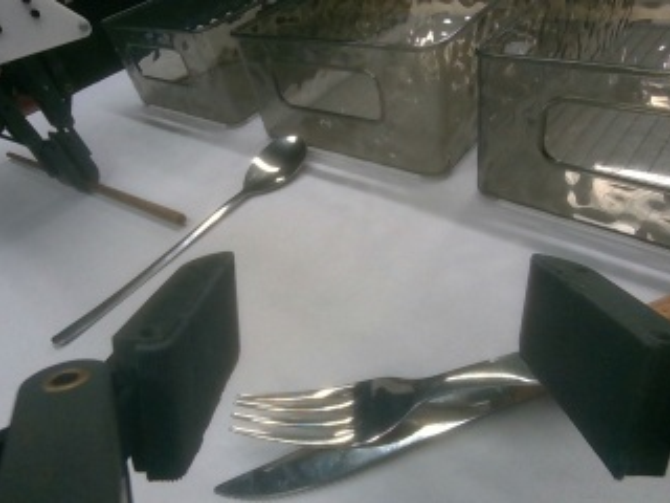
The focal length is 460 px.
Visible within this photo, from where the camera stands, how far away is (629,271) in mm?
190

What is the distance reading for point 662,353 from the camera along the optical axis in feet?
0.21

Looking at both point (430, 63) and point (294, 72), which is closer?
point (430, 63)

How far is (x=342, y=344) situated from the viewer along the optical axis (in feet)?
0.63

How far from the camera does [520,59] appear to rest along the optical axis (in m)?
0.18

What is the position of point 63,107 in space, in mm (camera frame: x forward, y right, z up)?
(314, -187, 99)

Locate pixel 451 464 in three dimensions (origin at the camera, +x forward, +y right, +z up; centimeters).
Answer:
(14.9, 3.8, -7.0)

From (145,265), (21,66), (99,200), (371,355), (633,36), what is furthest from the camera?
(633,36)

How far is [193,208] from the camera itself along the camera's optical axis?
29.1 cm

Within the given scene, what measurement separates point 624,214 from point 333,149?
0.562 ft

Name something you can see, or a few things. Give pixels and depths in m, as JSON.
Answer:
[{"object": "knife", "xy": [294, 478], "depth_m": 0.153}, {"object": "wooden-handled fork", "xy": [336, 403], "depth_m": 0.171}]

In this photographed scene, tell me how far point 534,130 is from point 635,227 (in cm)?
6.0

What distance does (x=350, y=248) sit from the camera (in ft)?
0.77

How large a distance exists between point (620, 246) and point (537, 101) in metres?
0.07

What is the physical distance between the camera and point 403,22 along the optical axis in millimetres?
456

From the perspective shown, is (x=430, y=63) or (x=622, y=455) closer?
(x=622, y=455)

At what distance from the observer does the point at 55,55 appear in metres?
0.30

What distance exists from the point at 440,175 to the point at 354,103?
6.9 cm
